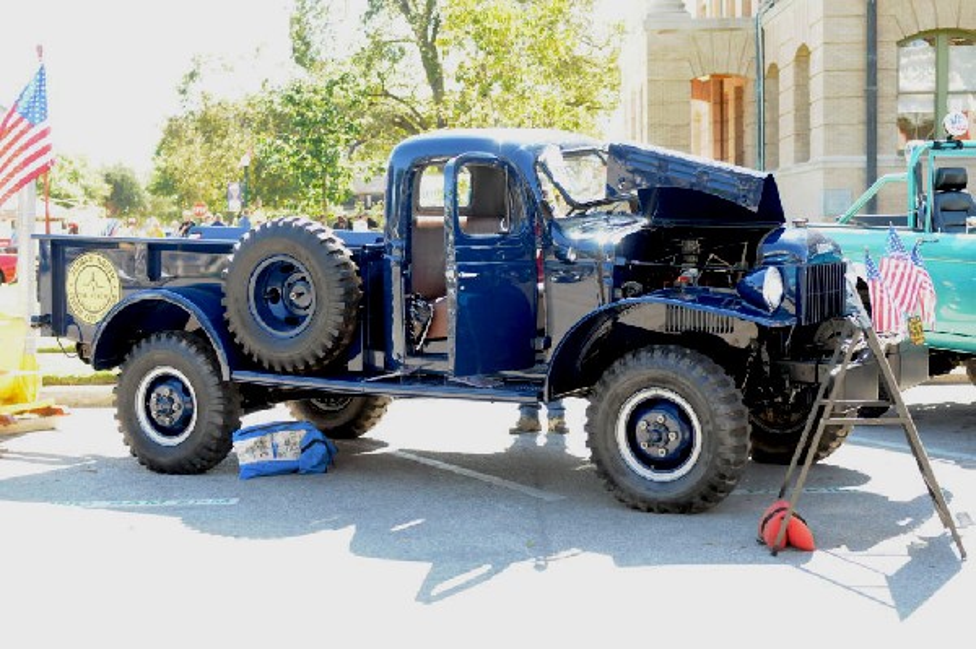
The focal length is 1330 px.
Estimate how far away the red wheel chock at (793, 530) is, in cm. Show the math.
Endpoints: (758, 536), (813, 536)
Real size ≈ 27.5 cm
Size in the image = 813 − 758 = 55 px
Distance = focal length × real size ÷ size in the image = 1330 × 27.5 ÷ 55 = 665.0 cm
